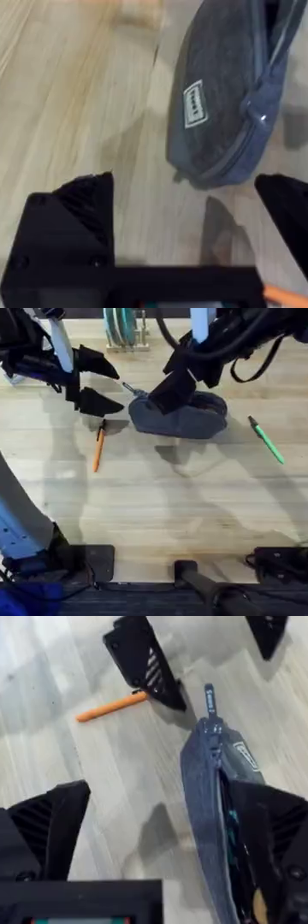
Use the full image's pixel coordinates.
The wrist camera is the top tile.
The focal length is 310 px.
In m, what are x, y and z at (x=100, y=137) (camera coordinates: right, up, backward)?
(-0.048, 0.015, -0.274)

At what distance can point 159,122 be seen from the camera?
0.972 ft

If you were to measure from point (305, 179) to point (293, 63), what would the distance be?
141 millimetres

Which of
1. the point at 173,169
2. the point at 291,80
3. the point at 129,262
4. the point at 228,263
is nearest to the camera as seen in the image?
the point at 129,262

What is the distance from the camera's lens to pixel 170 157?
279 millimetres

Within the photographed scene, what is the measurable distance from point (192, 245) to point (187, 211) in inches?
1.10

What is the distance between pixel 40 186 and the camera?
0.242 metres

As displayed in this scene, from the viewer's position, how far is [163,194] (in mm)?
268

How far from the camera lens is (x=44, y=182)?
9.64 inches

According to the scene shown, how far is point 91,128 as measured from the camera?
0.902 feet

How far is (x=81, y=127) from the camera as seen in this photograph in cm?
27.3

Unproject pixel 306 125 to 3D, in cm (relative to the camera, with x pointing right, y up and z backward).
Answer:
(15.4, 2.9, -34.1)

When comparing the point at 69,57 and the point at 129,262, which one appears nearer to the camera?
the point at 129,262

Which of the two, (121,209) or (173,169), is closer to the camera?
(121,209)

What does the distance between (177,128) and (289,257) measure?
14.2 cm

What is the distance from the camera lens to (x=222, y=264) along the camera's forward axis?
0.848 ft

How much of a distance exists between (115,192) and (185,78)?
0.124 metres
